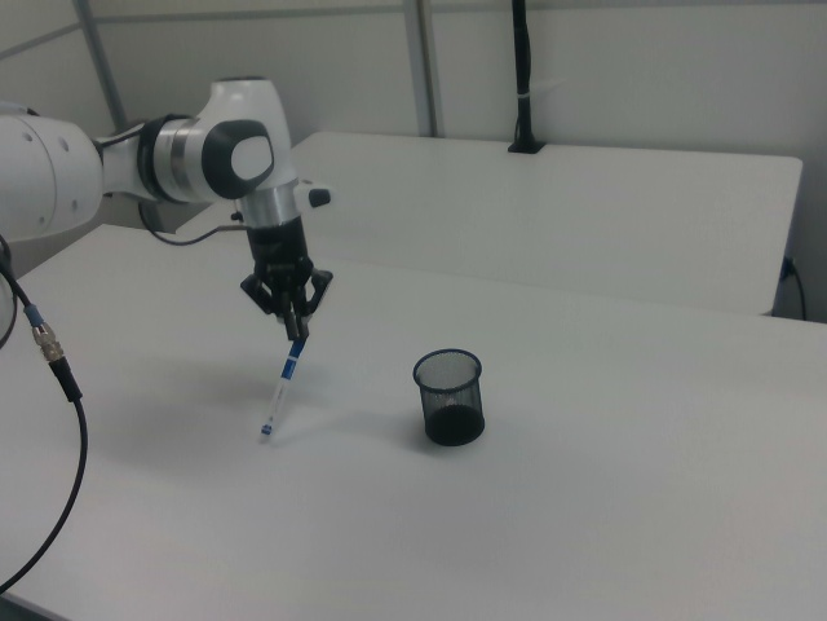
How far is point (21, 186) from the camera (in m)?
0.657
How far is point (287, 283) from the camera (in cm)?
106.2
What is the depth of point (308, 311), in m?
1.082
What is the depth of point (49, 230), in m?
0.713
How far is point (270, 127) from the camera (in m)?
0.965
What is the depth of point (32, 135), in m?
0.679
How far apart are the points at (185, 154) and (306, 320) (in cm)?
30.4
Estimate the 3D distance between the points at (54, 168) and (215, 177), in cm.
22.4
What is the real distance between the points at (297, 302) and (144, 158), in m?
0.277
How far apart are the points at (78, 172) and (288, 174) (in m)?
0.333
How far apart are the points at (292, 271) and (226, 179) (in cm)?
19.8
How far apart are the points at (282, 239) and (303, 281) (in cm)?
7.1
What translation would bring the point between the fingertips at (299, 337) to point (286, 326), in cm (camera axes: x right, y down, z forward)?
-1.6, -1.5, -1.6
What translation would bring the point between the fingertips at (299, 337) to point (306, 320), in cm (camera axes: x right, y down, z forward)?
1.4, -2.4, -2.1
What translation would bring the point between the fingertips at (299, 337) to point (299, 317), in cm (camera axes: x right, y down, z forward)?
0.4, -2.8, -2.5
